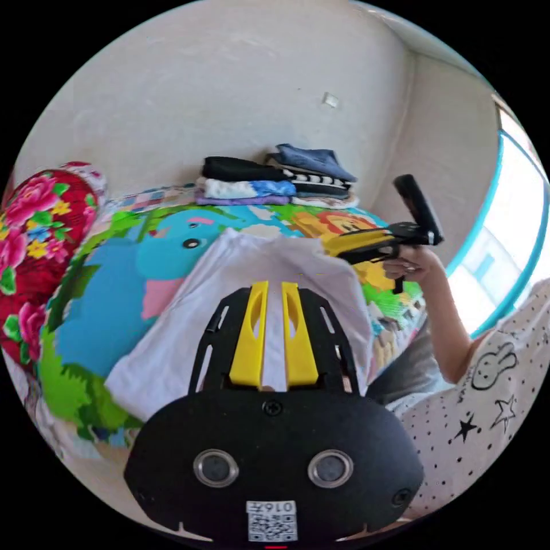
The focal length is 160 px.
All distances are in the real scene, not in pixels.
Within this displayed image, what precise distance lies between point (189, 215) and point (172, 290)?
373 mm

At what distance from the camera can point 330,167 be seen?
0.719 m

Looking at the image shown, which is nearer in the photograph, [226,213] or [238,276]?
[238,276]

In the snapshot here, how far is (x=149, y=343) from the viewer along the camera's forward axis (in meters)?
0.193

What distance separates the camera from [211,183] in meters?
0.544

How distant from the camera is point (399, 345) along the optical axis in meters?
0.339

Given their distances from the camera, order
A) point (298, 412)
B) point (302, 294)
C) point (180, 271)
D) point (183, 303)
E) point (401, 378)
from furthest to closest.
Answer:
point (401, 378)
point (180, 271)
point (183, 303)
point (302, 294)
point (298, 412)

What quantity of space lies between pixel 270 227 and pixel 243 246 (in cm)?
19.9

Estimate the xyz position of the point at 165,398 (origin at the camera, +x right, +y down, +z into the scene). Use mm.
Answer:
(-155, 163, 153)

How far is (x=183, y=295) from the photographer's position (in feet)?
0.877

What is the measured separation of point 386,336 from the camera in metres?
0.318

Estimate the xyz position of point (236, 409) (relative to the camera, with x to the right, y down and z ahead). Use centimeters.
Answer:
(-1.4, 4.5, 4.4)

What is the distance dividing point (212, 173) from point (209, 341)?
69.2cm

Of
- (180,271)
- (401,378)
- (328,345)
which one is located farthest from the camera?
(401,378)

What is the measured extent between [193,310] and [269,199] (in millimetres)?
617

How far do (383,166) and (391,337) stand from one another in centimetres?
193.7

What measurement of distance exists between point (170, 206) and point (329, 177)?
2.601 ft

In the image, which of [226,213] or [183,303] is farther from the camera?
[226,213]

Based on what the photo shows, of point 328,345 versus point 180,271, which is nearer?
point 328,345

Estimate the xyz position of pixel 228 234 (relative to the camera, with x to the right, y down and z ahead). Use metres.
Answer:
(-0.129, -0.121, 0.401)

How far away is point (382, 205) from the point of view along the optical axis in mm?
1536

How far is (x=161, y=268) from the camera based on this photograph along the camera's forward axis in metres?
0.313

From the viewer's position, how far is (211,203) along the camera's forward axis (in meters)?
0.589
